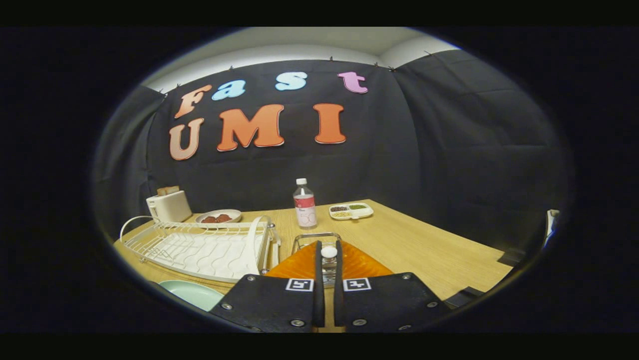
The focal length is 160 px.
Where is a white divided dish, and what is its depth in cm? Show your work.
Pixel: (351, 210)
Edges: (329, 212), (373, 210)
Size in pixels = sqrt((373 - 329)**2 + (212 - 210)**2) = 44 px
Actual size ~ 16.0 cm
Depth = focal length * actual size / size in pixels = 160 * 16.0 / 44 = 58.2 cm
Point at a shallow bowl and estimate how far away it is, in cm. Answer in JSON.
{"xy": [218, 217], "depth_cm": 55.0}
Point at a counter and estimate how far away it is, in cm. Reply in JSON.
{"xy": [424, 245], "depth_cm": 30.1}
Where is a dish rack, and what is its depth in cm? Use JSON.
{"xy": [199, 247], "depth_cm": 32.2}
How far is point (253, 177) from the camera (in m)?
0.688
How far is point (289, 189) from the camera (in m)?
0.728
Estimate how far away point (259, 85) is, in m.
0.615
